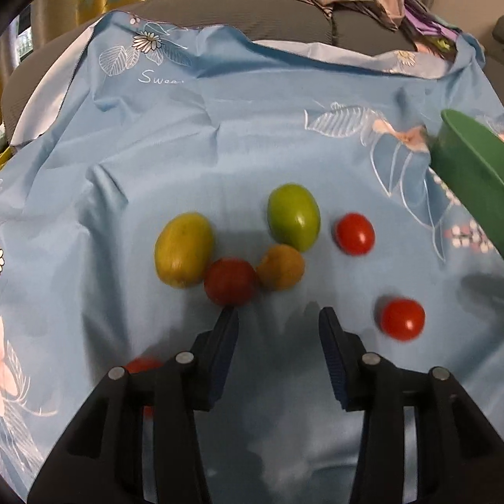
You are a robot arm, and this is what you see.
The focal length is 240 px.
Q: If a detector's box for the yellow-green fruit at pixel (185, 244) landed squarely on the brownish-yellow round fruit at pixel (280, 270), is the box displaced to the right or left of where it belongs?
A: right
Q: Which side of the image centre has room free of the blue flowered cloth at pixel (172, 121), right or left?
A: right
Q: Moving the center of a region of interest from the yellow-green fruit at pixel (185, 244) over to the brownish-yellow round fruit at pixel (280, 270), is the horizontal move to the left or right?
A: right
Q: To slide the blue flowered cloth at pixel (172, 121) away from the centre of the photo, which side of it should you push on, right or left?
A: right
